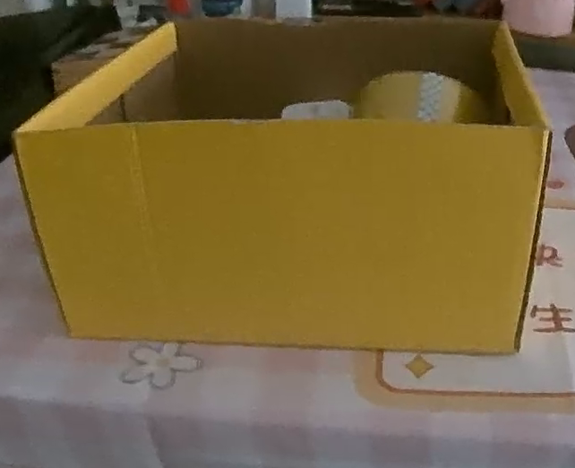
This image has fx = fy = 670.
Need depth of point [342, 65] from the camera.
approximately 46.1 centimetres
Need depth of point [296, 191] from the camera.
approximately 28.1 centimetres
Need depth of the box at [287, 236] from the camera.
approximately 29.3 centimetres
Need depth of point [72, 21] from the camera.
approximately 83.1 centimetres
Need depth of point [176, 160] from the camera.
approximately 28.4 centimetres
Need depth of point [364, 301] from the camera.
approximately 30.5 centimetres
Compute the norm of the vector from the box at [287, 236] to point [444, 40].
approximately 22.1 centimetres
